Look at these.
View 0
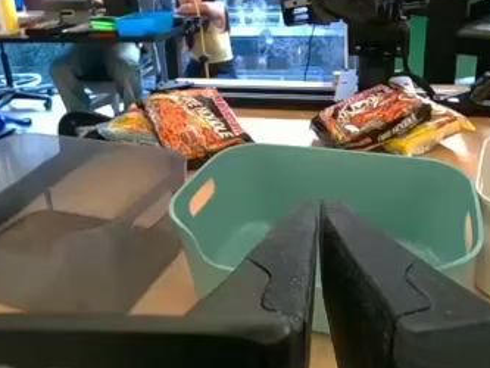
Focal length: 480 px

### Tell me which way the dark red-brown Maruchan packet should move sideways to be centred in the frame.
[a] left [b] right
a

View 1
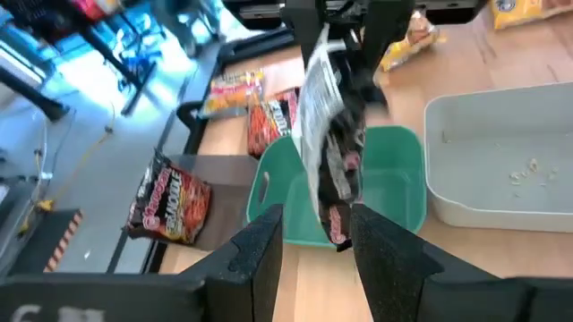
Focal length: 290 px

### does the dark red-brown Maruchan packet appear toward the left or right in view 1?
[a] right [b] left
b

